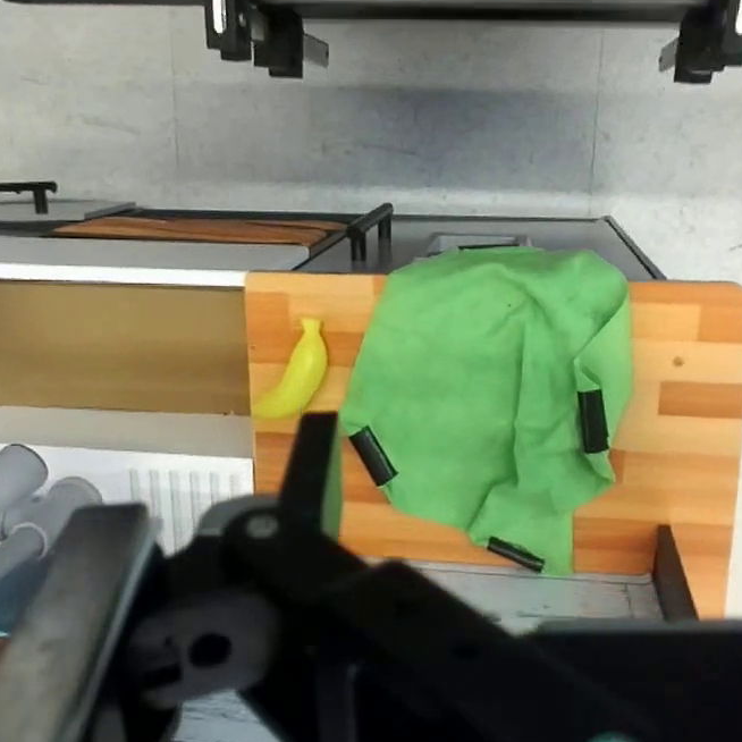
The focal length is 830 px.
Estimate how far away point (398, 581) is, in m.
0.095
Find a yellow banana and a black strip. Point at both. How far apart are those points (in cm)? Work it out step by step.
Yellow banana: pixel (300, 373), depth ≈ 66.1 cm
Black strip: pixel (593, 422), depth ≈ 61.4 cm
Difference across the image ≈ 22.7 cm
Depth difference = 66.1 − 61.4 = 4.7 cm
Total distance = √(difference across the image² + depth difference²) = √(22.7² + 4.7²) = 23.2 cm
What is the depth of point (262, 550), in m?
0.109
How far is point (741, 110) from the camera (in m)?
1.109
